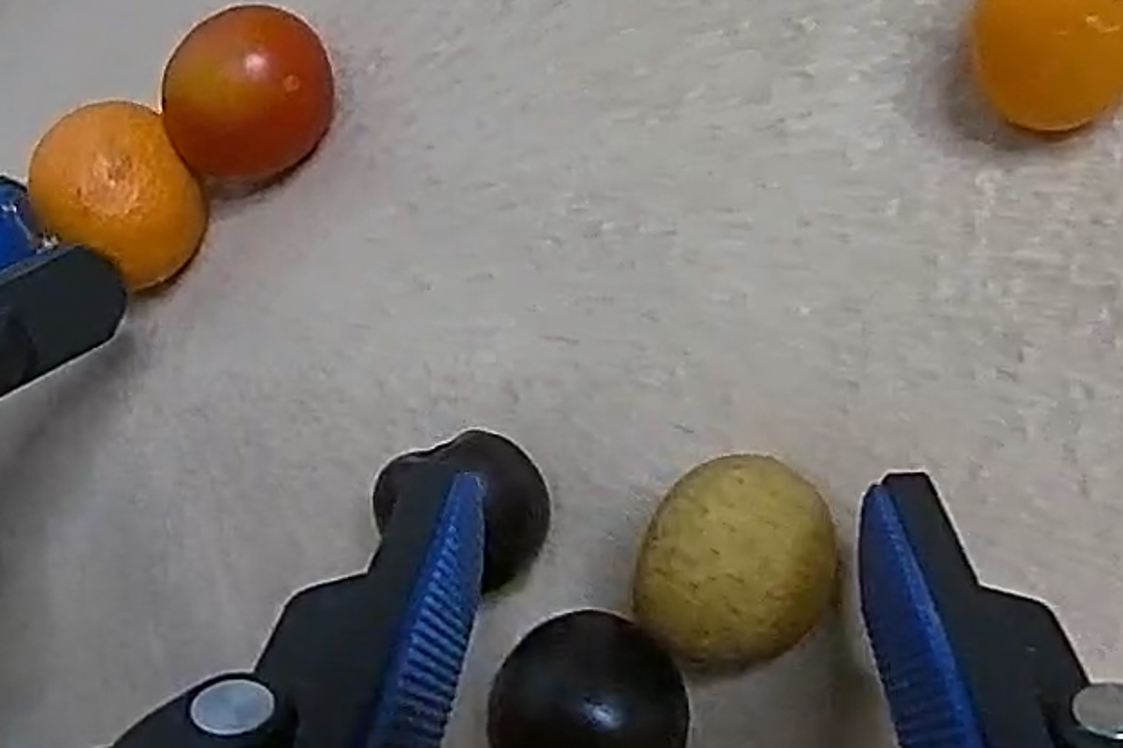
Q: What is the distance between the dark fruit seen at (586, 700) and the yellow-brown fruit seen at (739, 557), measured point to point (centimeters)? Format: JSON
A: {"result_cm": 2.6}
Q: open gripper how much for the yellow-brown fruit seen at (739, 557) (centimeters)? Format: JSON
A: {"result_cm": 2.6}
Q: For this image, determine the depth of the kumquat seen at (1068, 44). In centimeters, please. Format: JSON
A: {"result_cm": 11.8}
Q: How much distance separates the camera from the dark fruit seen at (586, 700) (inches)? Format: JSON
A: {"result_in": 4.9}
